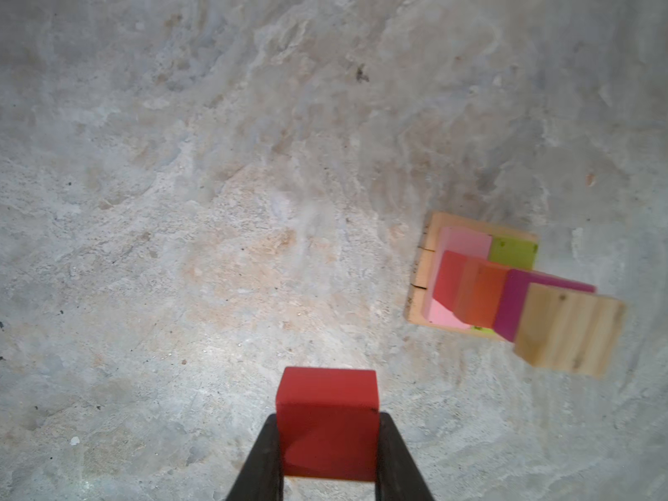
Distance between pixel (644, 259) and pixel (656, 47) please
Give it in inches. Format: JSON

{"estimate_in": 5}

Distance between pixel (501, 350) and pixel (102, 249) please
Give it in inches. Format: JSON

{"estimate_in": 12}

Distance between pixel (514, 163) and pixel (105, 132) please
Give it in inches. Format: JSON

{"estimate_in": 11}

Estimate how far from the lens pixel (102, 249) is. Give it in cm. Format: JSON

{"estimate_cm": 21}

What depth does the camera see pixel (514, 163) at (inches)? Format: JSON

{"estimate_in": 8}

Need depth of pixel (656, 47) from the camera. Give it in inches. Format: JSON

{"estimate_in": 8}

